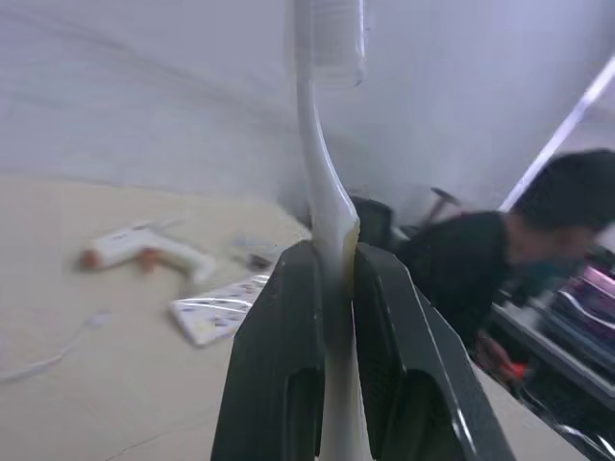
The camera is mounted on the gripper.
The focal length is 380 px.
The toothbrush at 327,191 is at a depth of 3.6 in.
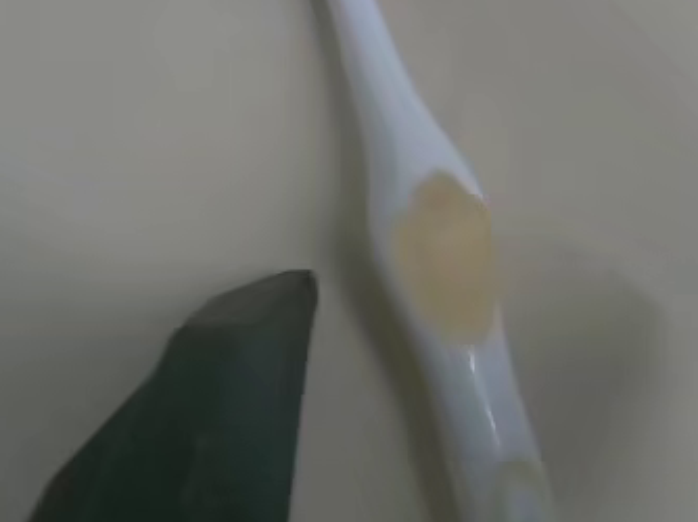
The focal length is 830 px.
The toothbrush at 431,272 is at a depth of 3.8 in.
